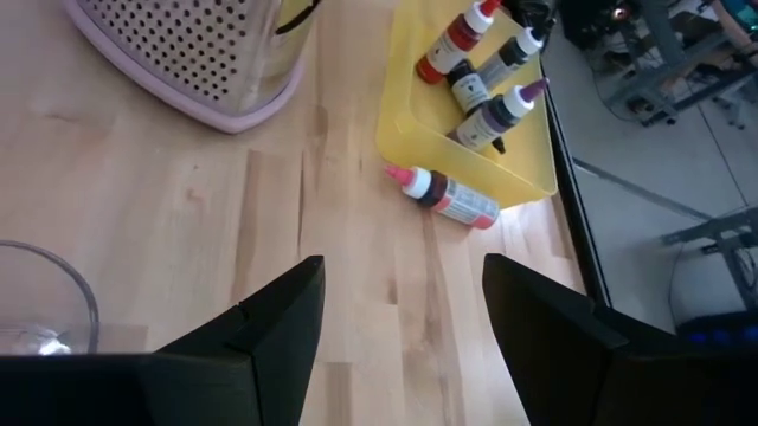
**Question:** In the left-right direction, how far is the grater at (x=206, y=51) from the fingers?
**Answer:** Left: 4.5 in

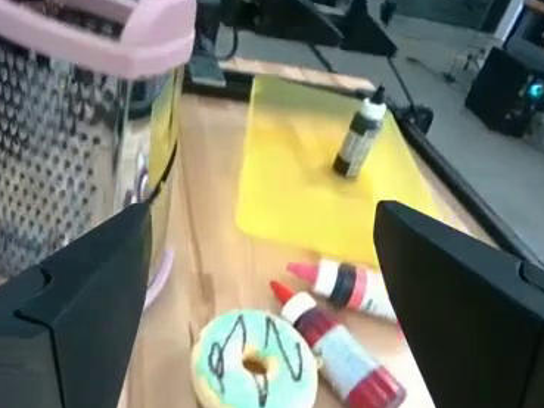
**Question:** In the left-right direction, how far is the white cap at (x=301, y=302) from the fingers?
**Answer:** Right: 1.7 in

